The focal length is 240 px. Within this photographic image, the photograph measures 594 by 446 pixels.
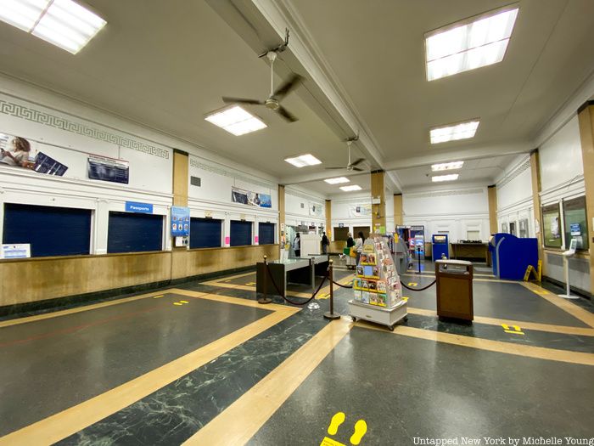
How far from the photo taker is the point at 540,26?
332 centimetres

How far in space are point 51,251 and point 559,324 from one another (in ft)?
29.4

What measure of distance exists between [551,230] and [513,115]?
10.7 ft

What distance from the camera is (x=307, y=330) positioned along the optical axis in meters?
3.42

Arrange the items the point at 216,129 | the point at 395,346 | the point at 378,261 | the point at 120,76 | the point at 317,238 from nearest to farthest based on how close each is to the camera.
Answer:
1. the point at 395,346
2. the point at 378,261
3. the point at 120,76
4. the point at 216,129
5. the point at 317,238

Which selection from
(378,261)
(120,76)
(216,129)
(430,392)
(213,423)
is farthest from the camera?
(216,129)

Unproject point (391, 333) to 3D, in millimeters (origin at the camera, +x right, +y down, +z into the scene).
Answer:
(1334, 1556, 3314)

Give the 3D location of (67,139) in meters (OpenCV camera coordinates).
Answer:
(-4.74, -1.72, 4.86)

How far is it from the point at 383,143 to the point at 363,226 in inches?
342

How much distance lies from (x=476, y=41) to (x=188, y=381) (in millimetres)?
5859

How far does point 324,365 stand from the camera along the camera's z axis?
2.49 meters

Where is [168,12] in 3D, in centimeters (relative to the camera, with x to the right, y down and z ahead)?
(-170, -278, 311)

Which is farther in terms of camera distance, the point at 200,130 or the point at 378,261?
the point at 200,130

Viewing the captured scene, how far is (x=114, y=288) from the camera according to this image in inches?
215

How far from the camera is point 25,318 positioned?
3.98 metres

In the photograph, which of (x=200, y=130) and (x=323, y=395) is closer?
(x=323, y=395)

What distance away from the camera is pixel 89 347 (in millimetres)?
2992

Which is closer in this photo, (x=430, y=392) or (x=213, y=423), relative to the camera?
(x=213, y=423)

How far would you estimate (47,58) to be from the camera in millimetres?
3898

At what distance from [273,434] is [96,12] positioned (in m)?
5.11

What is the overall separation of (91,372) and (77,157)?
4.64 meters

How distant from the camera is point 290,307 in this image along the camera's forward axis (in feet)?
15.0

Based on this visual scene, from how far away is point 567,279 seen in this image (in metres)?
5.04
